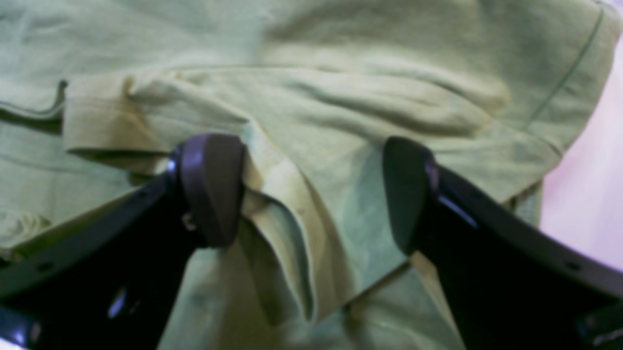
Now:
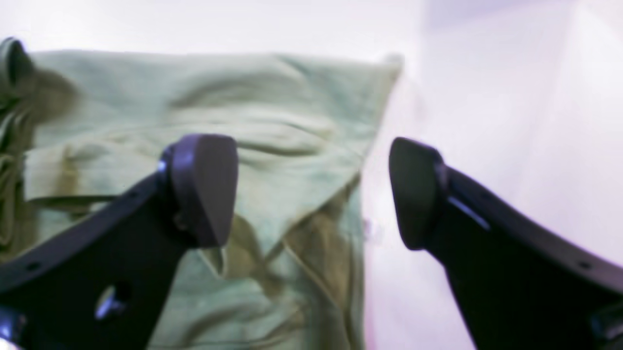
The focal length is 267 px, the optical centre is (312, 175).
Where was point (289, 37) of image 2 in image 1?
out of view
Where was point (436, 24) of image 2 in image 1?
out of view
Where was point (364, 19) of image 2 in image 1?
out of view
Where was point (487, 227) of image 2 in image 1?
on the gripper
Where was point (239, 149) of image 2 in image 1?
[357, 114]
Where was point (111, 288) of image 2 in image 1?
on the gripper
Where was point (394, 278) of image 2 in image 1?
hidden
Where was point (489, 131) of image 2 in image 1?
out of view
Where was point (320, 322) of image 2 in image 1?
out of view
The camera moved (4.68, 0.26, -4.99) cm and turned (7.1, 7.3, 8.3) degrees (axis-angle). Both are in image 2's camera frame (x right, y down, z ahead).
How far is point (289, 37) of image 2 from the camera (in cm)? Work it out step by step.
In image 1: out of view, so can't triangulate
Estimated depth ~ 18.9 cm
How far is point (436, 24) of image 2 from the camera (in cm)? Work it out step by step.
In image 1: out of view, so can't triangulate
Estimated depth ~ 20.5 cm
